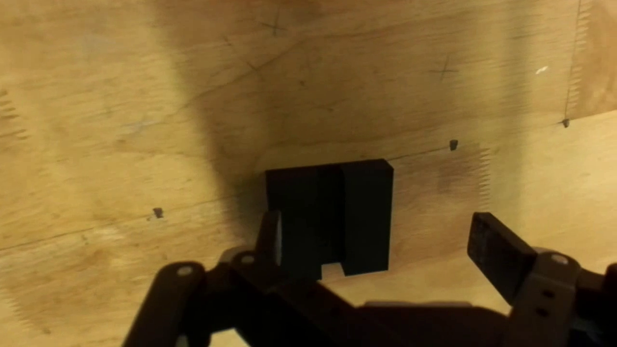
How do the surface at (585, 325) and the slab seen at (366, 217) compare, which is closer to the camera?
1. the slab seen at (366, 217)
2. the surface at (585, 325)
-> 2
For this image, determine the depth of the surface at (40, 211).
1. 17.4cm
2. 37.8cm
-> 1
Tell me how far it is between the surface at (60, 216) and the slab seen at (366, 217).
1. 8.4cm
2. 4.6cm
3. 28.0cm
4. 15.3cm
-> 4
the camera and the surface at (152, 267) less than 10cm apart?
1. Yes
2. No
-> 2
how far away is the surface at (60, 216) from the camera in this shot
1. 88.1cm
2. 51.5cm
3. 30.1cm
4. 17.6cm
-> 4
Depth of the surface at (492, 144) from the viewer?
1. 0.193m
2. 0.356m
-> 1
